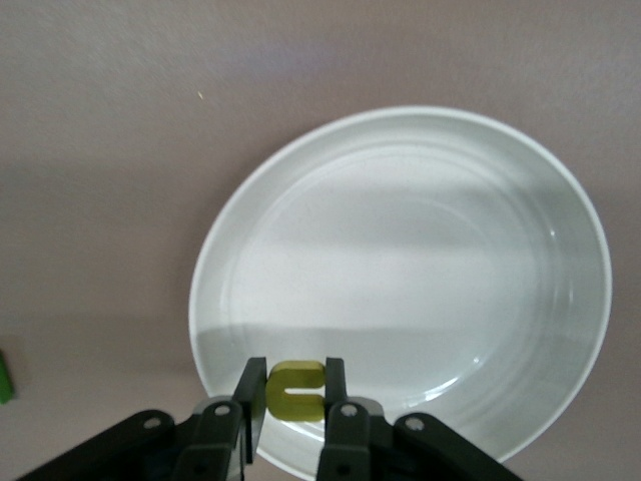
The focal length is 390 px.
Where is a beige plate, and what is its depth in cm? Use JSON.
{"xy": [401, 291], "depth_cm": 20.0}
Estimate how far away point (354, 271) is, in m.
0.20
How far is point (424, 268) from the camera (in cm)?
19.7
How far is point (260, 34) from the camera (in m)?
0.17
